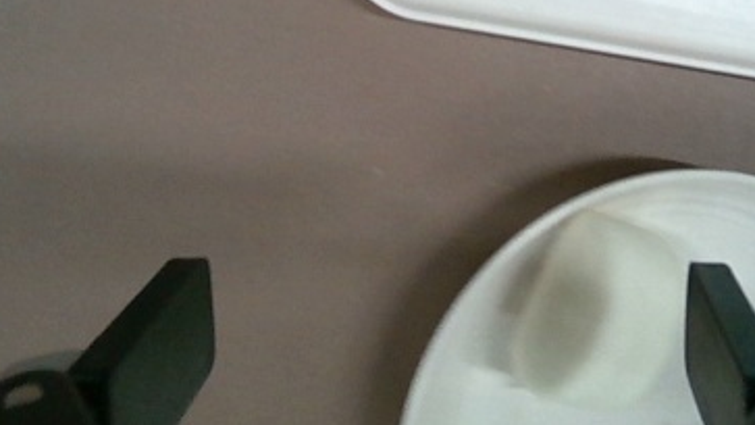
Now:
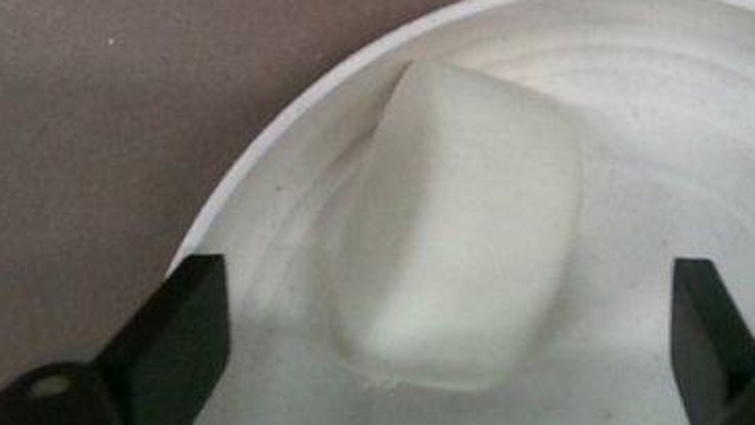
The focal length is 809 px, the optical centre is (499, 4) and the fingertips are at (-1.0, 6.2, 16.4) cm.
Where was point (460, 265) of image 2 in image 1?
[623, 352]
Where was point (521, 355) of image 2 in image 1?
[640, 396]
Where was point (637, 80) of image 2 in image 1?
[707, 219]
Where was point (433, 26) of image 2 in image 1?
[603, 195]
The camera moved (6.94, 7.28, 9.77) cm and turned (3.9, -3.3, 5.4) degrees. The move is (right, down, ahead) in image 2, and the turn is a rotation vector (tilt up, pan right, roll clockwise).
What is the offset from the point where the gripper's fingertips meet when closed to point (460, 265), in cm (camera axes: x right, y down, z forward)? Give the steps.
Same point in image 1: (623, 352)
Lens distortion: small
With the camera's turn undone = (623, 352) rotated by (-3.9, 3.3, -5.4) degrees = (712, 408)
Parallax in x = 712 - 460 = 252 px
Pixels from centre = 712 - 499 = 213 px
Depth = (focal length * move right - pixels from centre * move ahead) / parallax = (809 * 6.94 - 213 * 9.77) / 252 = (5614.46 - 2081.01) / 252 = 3533.45 / 252 = 14.0 cm
Right of the camera = (x - centre x) * depth / focal length = (460 - 499) * 14.0 / 809 = -0.7 cm
Down from the camera = (y - centre y) * depth / focal length = (265 - 4) * 14.0 / 809 = 4.5 cm
From the fingertips = (right, down, depth) - fingertips = (-0.7, 4.5, 14.0) - (-1.0, 6.2, 16.4) = (0.3, -1.7, -2.4) cm
Between the fingers? no
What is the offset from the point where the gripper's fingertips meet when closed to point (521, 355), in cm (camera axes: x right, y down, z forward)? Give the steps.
Same point in image 1: (640, 396)
Lens distortion: small
With the camera's turn undone = (640, 396) rotated by (-3.9, 3.3, -5.4) degrees = (736, 454)
Parallax in x = 736 - 521 = 215 px
Pixels from centre = 736 - 499 = 237 px
Depth = (focal length * move right - pixels from centre * move ahead) / parallax = (809 * 6.94 - 237 * 9.77) / 215 = (5614.46 - 2315.49) / 215 = 3298.97 / 215 = 15.3 cm
Right of the camera = (x - centre x) * depth / focal length = (521 - 499) * 15.3 / 809 = 0.4 cm
Down from the camera = (y - centre y) * depth / focal length = (355 - 4) * 15.3 / 809 = 6.6 cm
From the fingertips = (right, down, depth) - fingertips = (0.4, 6.6, 15.3) - (-1.0, 6.2, 16.4) = (1.4, 0.4, -1.1) cm
Between the fingers? yes
